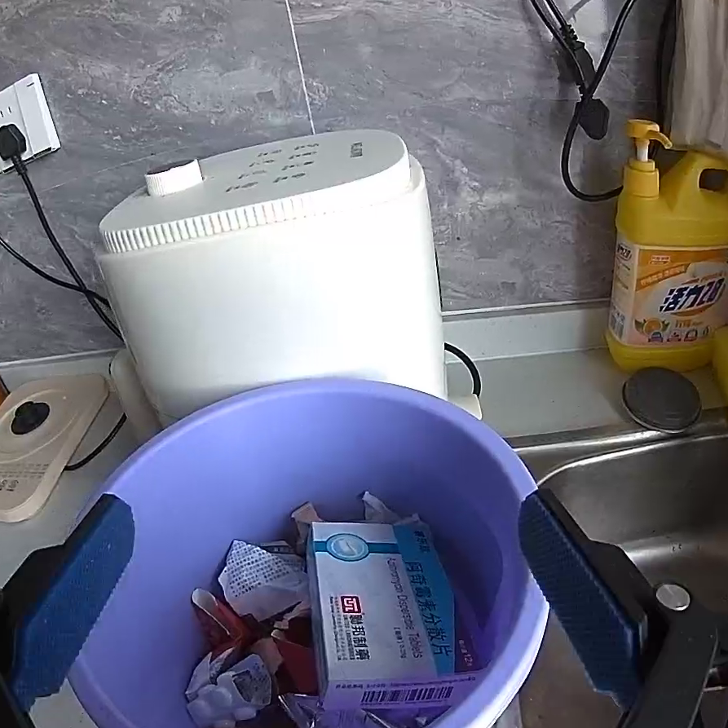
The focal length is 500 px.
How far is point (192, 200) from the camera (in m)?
0.26
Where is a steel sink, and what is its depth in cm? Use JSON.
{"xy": [708, 528], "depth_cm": 39.6}
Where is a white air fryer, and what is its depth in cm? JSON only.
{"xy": [275, 267], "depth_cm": 23.8}
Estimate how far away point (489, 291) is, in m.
0.49
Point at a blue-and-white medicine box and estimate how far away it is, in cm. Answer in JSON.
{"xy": [377, 618], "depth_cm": 19.2}
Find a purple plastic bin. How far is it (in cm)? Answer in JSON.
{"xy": [178, 487], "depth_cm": 24.4}
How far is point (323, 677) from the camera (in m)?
0.17
